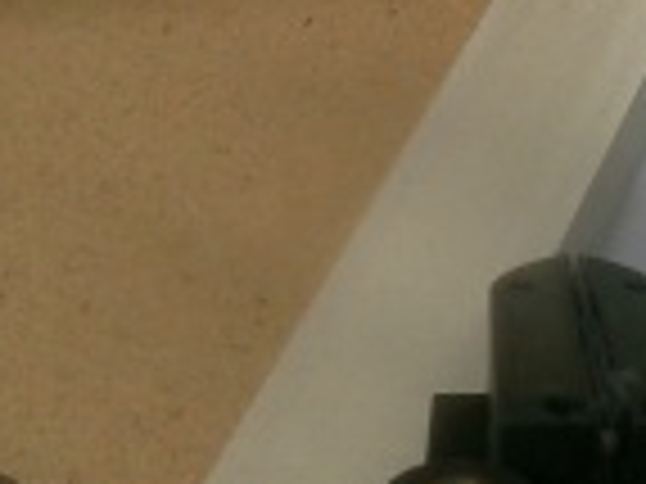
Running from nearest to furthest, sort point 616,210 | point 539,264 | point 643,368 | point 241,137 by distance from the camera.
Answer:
point 643,368, point 539,264, point 616,210, point 241,137

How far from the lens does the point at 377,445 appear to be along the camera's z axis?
4.37 inches

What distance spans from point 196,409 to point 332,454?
2.6 cm

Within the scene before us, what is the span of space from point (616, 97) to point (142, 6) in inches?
3.69

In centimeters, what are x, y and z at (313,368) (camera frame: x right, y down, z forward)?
(-0.1, 1.6, 12.7)

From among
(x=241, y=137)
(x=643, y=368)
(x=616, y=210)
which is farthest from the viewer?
(x=241, y=137)

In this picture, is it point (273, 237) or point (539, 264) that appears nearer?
point (539, 264)

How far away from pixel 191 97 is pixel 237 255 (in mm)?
37

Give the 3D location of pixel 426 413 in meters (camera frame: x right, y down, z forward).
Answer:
(0.012, 0.020, 0.111)

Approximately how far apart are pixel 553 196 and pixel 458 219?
0.014 metres

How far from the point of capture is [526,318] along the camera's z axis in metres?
0.091

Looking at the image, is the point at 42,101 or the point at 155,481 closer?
the point at 155,481

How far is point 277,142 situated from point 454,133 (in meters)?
0.032

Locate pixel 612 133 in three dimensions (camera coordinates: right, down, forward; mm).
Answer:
(40, -15, 131)

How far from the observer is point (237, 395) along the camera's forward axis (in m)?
0.131

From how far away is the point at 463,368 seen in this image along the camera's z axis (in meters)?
0.114

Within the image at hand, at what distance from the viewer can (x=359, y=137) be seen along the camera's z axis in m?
0.158

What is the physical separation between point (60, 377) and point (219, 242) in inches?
1.19

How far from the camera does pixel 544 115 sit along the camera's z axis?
0.140 metres

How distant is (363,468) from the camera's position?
4.33 inches

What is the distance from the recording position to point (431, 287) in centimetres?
12.7

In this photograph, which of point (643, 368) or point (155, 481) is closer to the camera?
point (643, 368)

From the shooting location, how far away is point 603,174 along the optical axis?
0.423 feet
